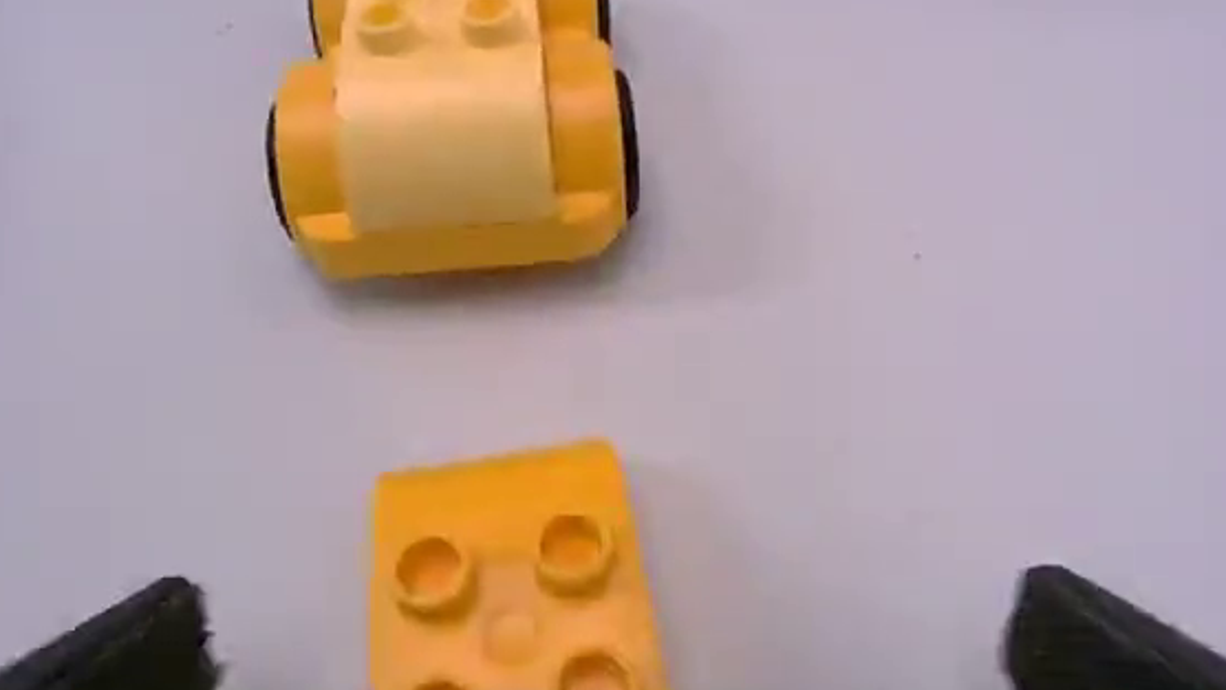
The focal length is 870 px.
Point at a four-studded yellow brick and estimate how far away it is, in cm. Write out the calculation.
Location: (528, 651)
Edge pixels: (369, 636), (655, 632)
Size in pixels = √((655 - 369)² + (636 - 632)²) = 286 px
Real size ≈ 3.2 cm
Depth = focal length · real size / size in pixels = 870 · 3.2 / 286 = 9.7 cm
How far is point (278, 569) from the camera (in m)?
0.123
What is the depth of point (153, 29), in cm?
21.0
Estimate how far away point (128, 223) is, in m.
0.167
